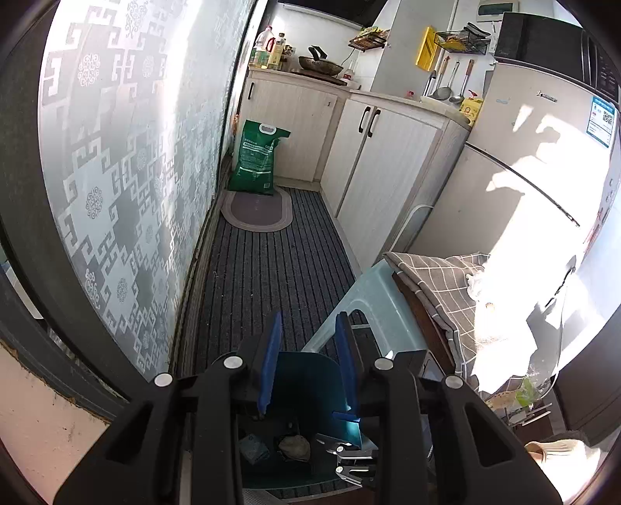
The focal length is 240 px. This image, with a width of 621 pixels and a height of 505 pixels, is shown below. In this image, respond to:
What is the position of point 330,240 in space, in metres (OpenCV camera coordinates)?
(0.110, -0.083, 1.172)

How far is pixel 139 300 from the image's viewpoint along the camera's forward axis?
27.0 centimetres

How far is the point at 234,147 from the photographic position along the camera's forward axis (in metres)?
1.285

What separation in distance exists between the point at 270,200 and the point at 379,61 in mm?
1115

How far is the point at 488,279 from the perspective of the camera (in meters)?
0.393

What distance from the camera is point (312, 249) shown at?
1.079 meters

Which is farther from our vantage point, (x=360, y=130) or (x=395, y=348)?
(x=360, y=130)

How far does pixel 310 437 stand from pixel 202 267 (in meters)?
0.619

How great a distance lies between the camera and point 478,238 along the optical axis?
1.562 ft

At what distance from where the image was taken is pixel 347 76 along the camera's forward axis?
54.99 inches

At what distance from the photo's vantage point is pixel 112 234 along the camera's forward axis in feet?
0.614

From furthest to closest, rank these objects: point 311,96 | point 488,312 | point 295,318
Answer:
point 311,96 > point 295,318 > point 488,312

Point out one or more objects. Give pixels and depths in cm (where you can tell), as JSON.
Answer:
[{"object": "patterned glass door", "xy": [117, 175]}, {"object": "green sack", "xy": [256, 159], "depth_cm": 124.7}, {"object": "fridge", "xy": [524, 175]}, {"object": "striped mat", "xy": [264, 280], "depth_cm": 86.4}, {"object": "grey checked cloth", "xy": [446, 284], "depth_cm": 34.4}]

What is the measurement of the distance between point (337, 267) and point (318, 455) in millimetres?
759

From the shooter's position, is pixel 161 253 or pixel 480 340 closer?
pixel 480 340

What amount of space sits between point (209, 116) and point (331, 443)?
0.744 meters

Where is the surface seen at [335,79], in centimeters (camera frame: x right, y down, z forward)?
(16.6, -107.2, 114.5)

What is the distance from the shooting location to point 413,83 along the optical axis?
1.113 metres
